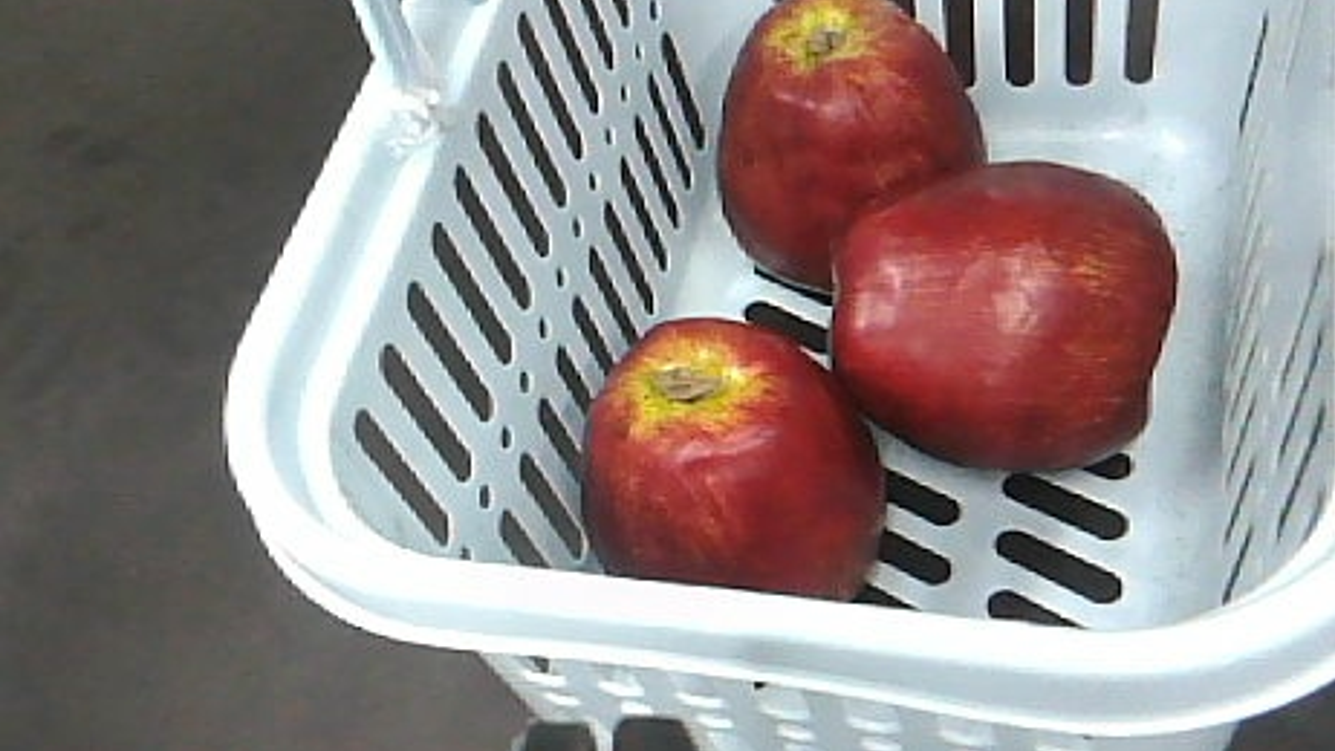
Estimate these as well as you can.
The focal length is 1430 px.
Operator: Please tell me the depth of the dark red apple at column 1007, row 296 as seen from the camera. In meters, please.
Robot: Depth: 0.305 m.
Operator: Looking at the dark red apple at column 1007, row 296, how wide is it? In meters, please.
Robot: Best guess: 0.072 m.
